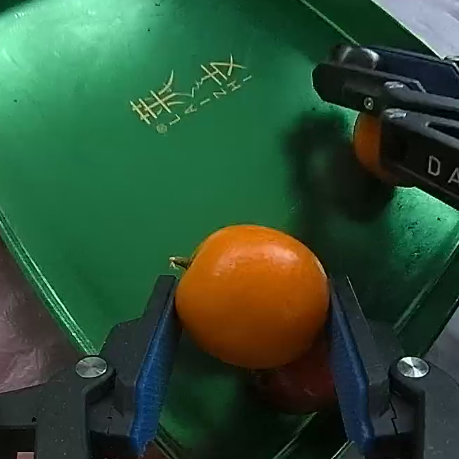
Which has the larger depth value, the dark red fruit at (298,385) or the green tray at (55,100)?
green tray
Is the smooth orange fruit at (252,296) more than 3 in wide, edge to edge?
no
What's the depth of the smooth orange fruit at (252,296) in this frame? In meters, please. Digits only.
0.094
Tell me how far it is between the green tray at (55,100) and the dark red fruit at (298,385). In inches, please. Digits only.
6.1
